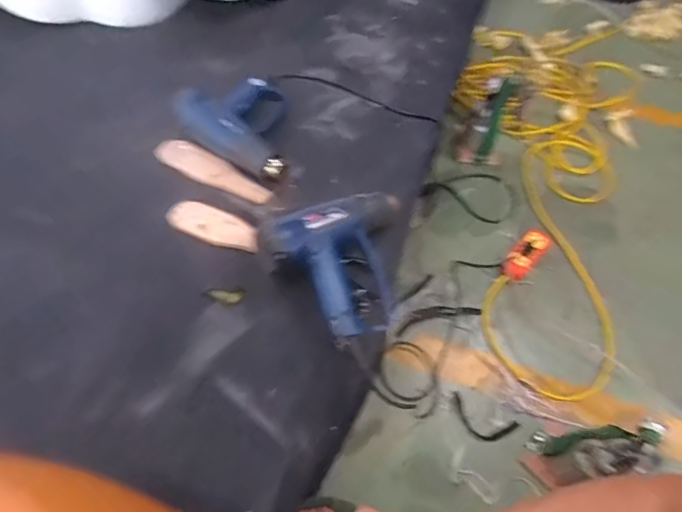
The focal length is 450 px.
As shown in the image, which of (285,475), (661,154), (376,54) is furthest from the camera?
(661,154)

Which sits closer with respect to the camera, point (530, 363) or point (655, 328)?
point (530, 363)

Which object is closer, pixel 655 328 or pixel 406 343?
pixel 406 343

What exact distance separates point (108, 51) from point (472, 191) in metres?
0.981

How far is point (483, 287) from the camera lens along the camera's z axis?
3.553ft

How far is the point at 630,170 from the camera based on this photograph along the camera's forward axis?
1.353 meters

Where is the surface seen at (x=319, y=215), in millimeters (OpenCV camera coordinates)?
(-31, -58, 643)

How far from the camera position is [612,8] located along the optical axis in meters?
2.026

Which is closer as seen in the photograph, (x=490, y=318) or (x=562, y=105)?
(x=490, y=318)

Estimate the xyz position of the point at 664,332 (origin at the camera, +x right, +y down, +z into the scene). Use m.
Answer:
(0.860, 0.204, 1.183)

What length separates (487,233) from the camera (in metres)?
1.186

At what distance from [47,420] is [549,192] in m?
1.266

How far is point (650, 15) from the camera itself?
1744mm

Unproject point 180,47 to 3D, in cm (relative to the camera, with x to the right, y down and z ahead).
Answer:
(-38.5, -50.0, 107.2)

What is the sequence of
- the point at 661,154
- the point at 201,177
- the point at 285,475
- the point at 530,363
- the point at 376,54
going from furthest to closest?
the point at 661,154, the point at 376,54, the point at 530,363, the point at 201,177, the point at 285,475

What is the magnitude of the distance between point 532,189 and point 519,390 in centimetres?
60.9

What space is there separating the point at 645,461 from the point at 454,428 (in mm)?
336

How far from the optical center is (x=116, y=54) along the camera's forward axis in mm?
1044

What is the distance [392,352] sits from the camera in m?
0.957

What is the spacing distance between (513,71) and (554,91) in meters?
0.186

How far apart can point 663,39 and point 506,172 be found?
1.218m

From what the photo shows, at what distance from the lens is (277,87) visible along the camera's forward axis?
98.0 centimetres

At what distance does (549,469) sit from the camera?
2.784 ft
